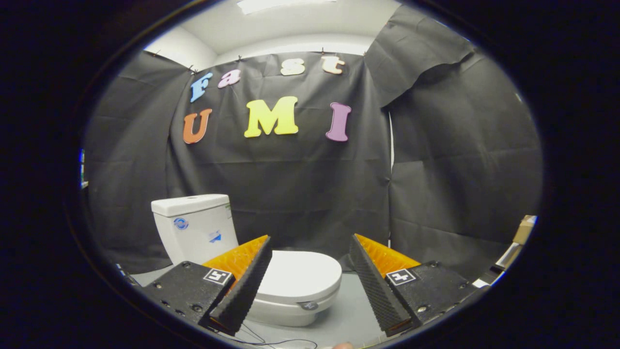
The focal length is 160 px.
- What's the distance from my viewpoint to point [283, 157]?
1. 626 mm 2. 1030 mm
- 2
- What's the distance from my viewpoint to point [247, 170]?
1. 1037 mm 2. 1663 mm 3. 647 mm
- 1
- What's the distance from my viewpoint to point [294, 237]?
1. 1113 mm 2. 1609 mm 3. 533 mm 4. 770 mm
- 1
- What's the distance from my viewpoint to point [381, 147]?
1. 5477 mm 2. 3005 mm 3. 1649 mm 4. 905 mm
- 4
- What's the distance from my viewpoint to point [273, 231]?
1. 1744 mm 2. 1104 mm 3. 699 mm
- 2
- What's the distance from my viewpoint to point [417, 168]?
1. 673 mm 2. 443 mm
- 1
